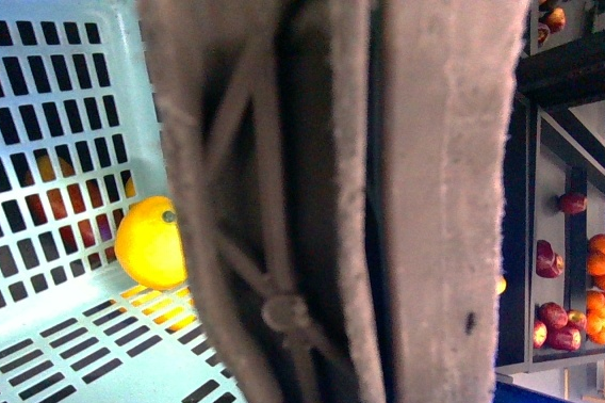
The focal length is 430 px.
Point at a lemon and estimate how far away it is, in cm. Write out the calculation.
Position in the image: (150, 244)
Endpoints: (138, 202), (157, 289)
Size in the image = sqrt((157 - 138)^2 + (289 - 202)^2) = 89 px
Actual size ≈ 6.2 cm
Depth = focal length * actual size / size in the image = 430 * 6.2 / 89 = 30.0 cm
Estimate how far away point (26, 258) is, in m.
0.28
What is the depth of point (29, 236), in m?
0.27
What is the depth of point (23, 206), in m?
0.26
